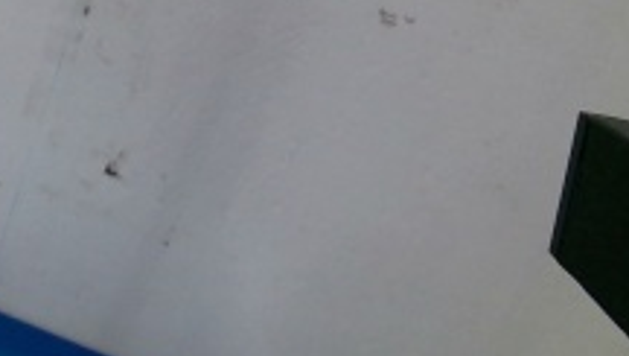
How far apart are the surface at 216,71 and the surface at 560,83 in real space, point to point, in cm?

15.2 centimeters

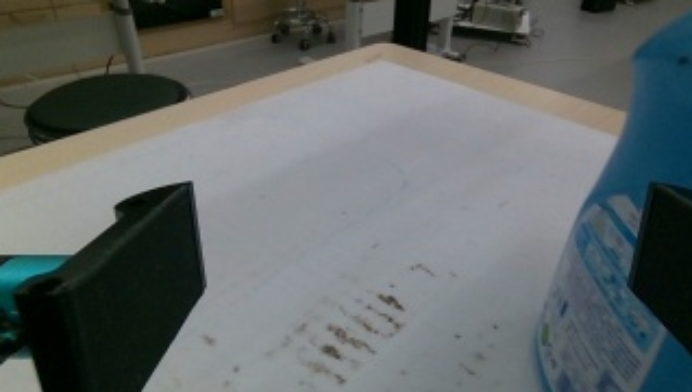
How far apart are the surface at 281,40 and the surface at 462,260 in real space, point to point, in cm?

263.6 centimeters

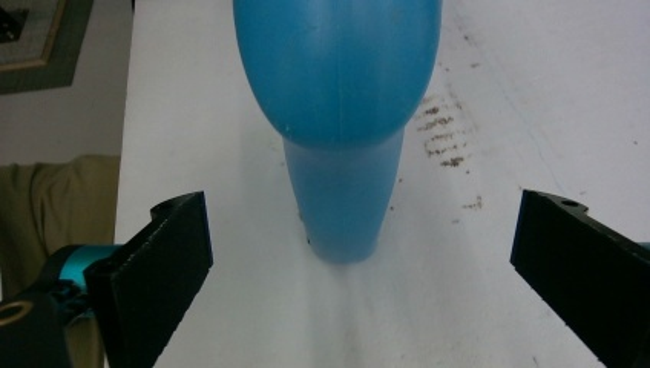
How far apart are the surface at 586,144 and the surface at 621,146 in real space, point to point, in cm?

2.3 centimeters

